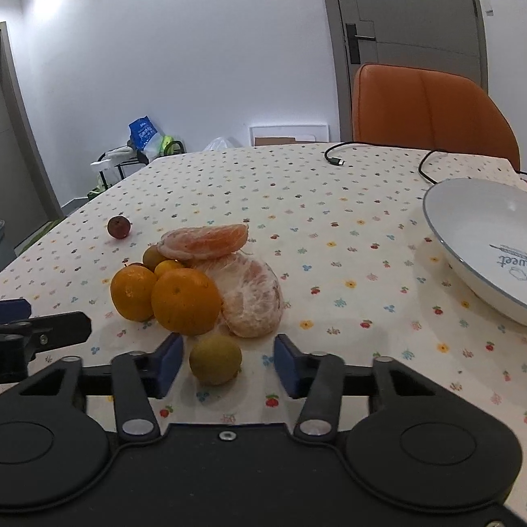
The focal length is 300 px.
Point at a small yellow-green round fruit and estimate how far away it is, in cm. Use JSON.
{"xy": [215, 357], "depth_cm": 15.0}
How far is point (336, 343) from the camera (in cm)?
16.4
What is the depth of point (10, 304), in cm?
19.9
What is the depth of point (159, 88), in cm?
167.9
